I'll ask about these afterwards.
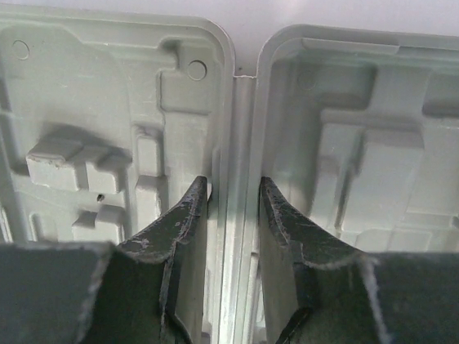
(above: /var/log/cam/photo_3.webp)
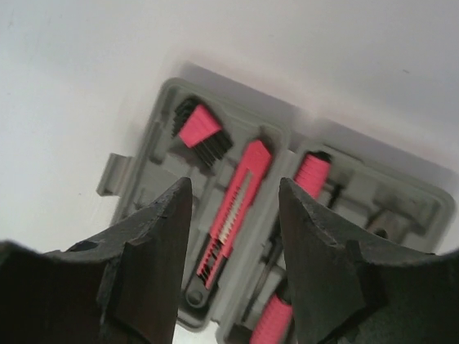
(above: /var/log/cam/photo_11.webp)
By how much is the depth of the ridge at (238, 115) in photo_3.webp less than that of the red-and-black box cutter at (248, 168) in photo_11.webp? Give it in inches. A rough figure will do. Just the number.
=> 6
